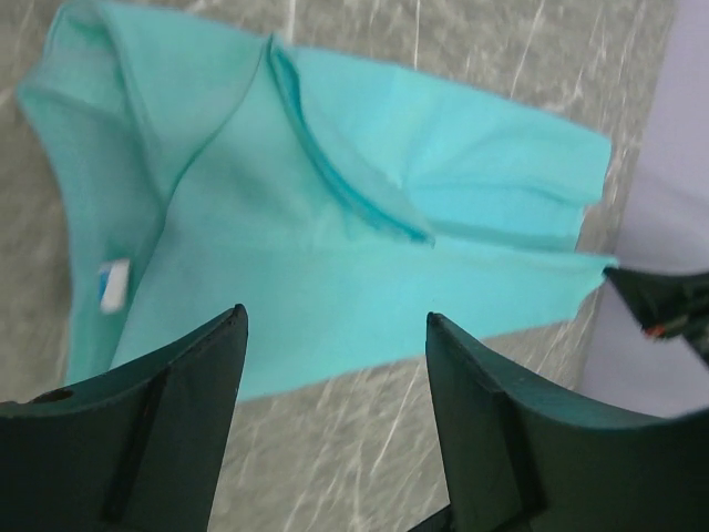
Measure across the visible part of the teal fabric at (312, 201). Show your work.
Actual size ≈ 22.7 cm
Endpoints: (294, 387), (327, 51)
Size in pixels = sqrt((327 - 294)^2 + (387 - 51)^2) = 338 px
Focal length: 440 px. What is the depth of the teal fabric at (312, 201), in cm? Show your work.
Depth = focal length * actual size / size in pixels = 440 * 22.7 / 338 = 29.6 cm
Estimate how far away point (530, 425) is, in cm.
6.2
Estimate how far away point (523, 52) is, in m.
0.41
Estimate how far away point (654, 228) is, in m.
0.67
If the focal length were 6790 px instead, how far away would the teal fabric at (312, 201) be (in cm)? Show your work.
Depth = focal length * actual size / size in pixels = 6790 * 22.7 / 338 = 456.0 cm
